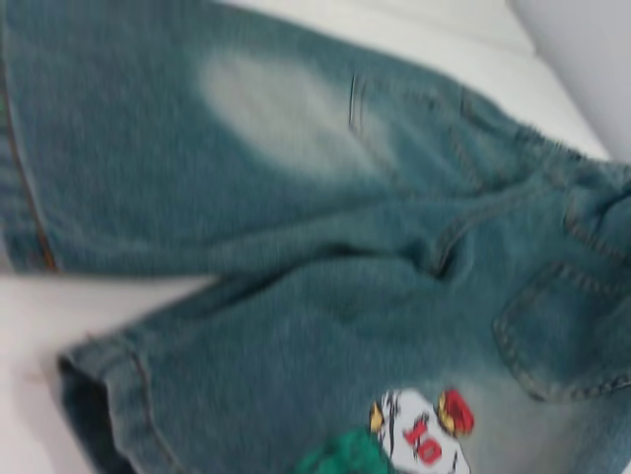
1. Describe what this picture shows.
A pair of faded blue denim shorts or short trousers with stitched pockets and a colourful printed or sewn-on design lies spread on a white surface.
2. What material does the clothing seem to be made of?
It seems to be made of denim.
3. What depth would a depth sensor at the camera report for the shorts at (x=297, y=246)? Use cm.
29.0 cm
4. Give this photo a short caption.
Blue denim shorts on a white surface
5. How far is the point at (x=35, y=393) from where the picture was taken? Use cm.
19.4 cm
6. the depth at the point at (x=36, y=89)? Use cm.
25.7 cm
